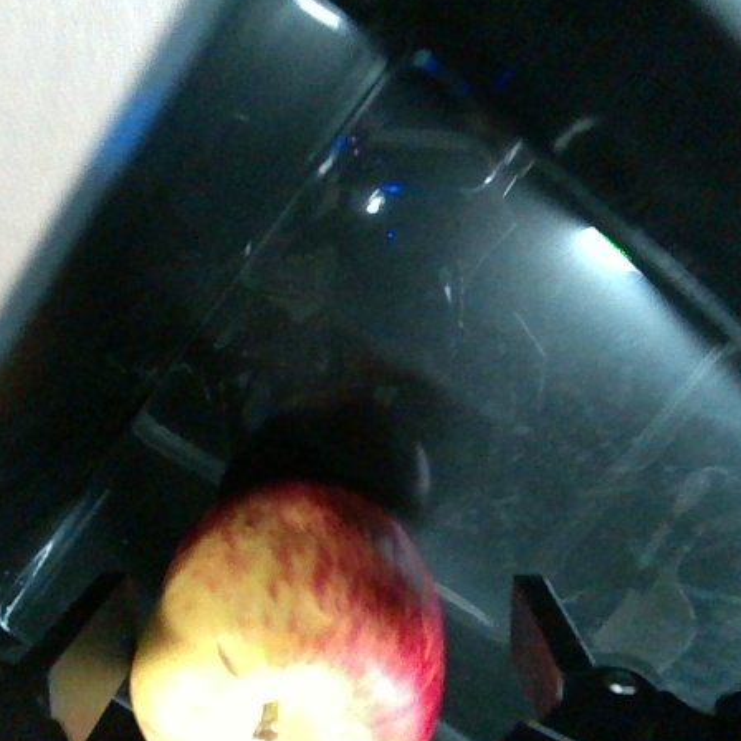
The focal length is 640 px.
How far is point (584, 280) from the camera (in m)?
0.16
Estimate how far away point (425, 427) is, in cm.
17.9
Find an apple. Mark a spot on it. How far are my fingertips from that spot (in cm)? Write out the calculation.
Where the fingertips would meet: pixel (322, 611), depth: about 16.4 cm
Apple: pixel (291, 629), depth: about 12.4 cm
Ahead = object depth - fingertip depth = 12.4 - 16.4 = -4.0 cm
Right of the fingertips: about -0.3 cm
Down from the fingertips: about -1.2 cm
Total distance = sqrt(ahead^2 + right^2 + down^2) = sqrt((-4.0)^2 + (-0.3)^2 + (-1.2)^2) = 4.2 cm
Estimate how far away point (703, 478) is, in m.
0.18
